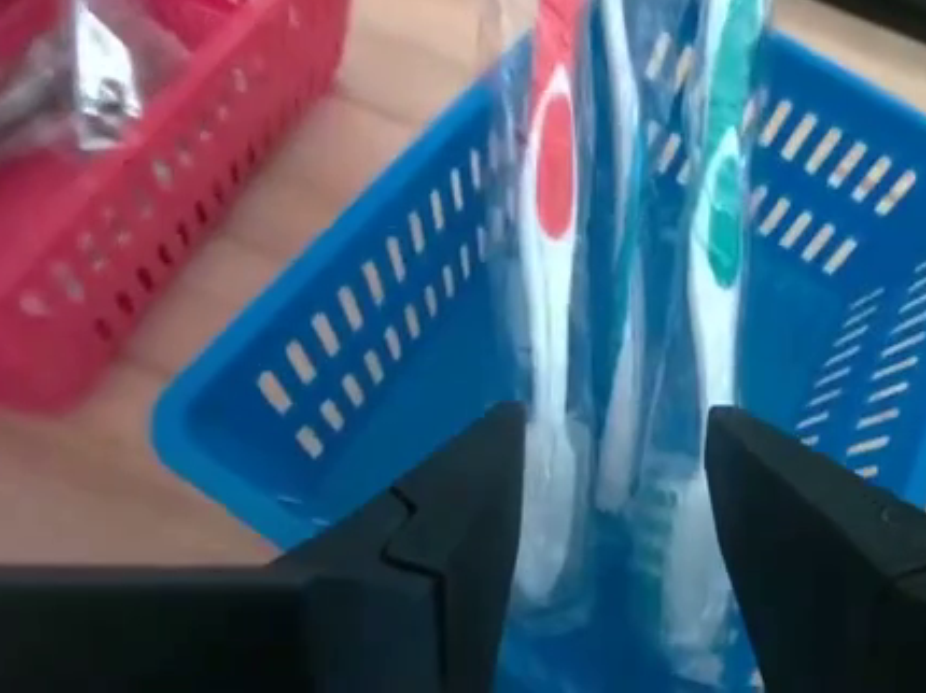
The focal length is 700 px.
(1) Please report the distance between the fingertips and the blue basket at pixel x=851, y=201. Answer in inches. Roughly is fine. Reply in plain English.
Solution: Straight-line range from the fingertips to the blue basket at pixel x=851, y=201: 4 inches.
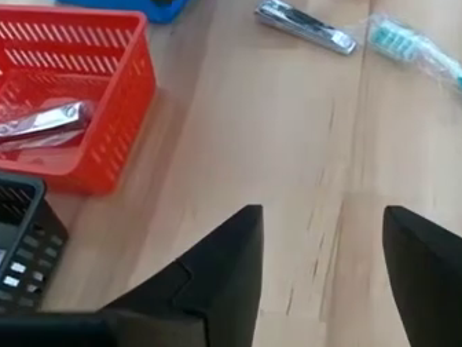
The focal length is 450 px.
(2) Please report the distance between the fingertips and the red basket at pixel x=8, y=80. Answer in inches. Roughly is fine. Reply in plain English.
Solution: Straight-line range from the fingertips to the red basket at pixel x=8, y=80: 13 inches.
